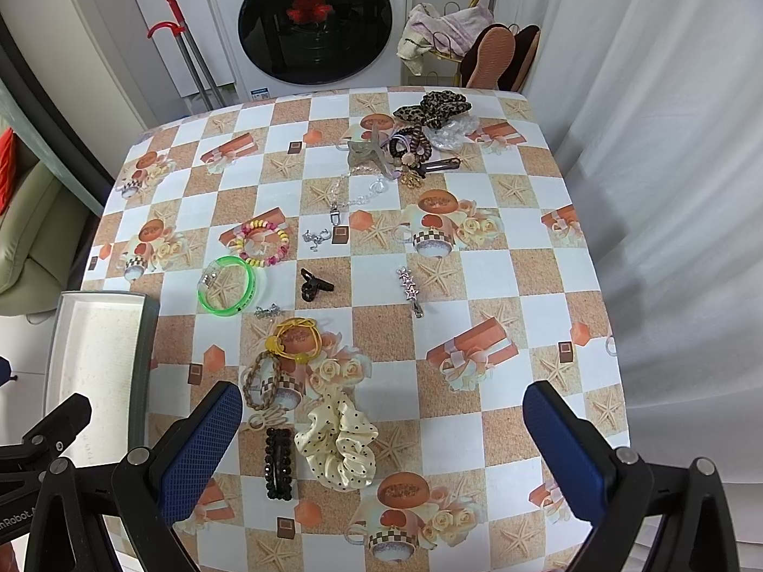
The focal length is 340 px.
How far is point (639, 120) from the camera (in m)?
0.39
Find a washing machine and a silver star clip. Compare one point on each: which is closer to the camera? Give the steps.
Washing machine: pixel (314, 13), depth ≈ 74.1 cm
Silver star clip: pixel (409, 291), depth ≈ 38.0 cm
Comparison: 38.0 < 74.1
Closer: silver star clip
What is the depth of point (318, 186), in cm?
43.9
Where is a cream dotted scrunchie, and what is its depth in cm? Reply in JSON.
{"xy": [340, 443], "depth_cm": 28.6}
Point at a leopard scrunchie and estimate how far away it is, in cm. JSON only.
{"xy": [432, 106], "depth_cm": 45.1}
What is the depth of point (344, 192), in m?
0.43
